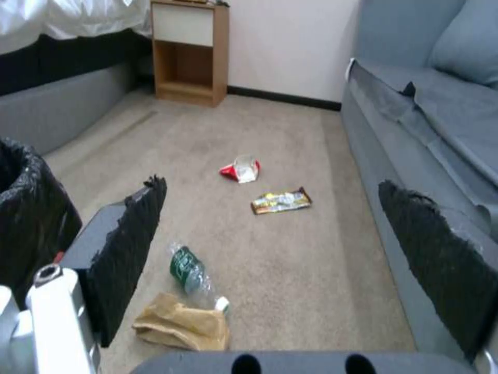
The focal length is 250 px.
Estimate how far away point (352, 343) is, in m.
0.518
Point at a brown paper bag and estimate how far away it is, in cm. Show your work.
Position in the image: (168, 323)
Edges: (141, 313), (228, 334)
Span in pixels = √((228 - 141)² + (334 - 313)²) = 89 px
True span ≈ 17.3 cm
Depth = focal length · true span / span in pixels = 250 · 17.3 / 89 = 48.6 cm
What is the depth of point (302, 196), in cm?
89.7
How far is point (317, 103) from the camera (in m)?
1.796
